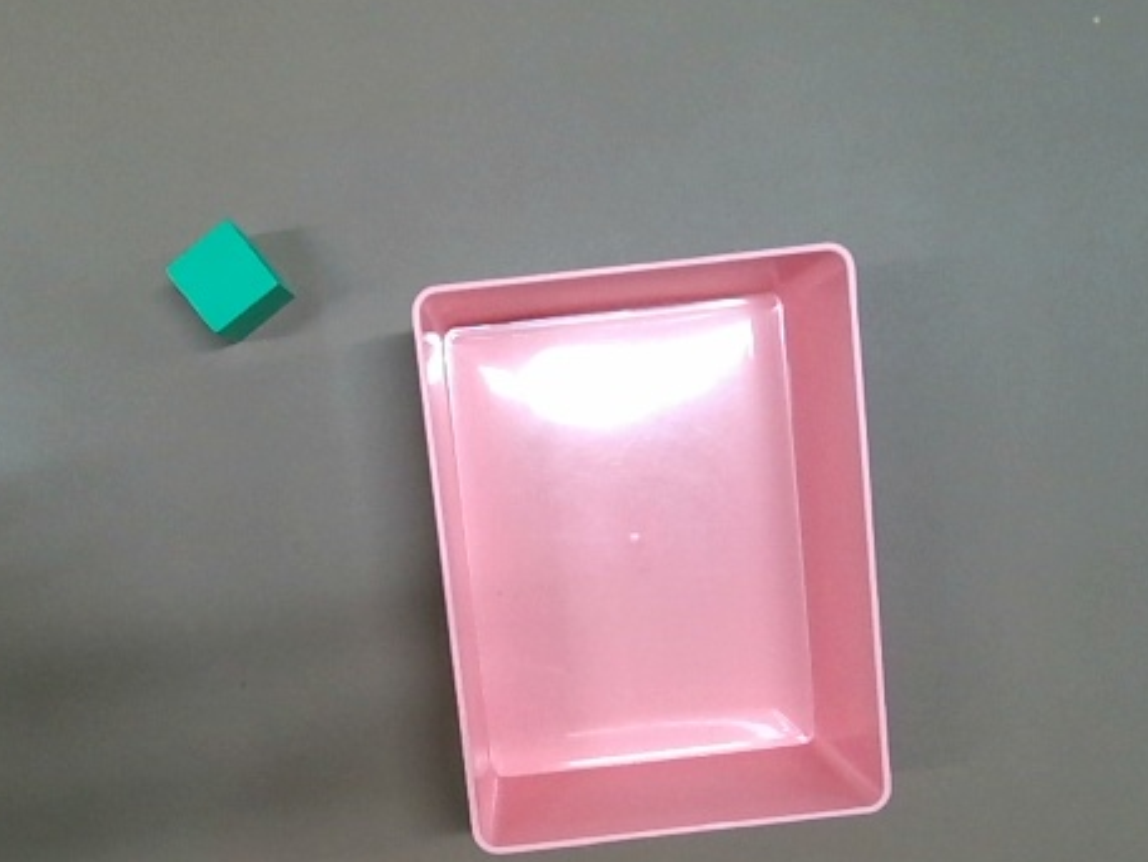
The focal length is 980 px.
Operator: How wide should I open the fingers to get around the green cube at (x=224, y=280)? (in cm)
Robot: Roughly 5.9 centimetres.
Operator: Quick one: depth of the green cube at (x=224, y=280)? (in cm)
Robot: 57.4 centimetres.
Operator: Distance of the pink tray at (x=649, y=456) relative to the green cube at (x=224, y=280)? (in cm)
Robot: My estimate is 28.3 centimetres.
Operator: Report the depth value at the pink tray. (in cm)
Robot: Estimated at 63.0 centimetres.
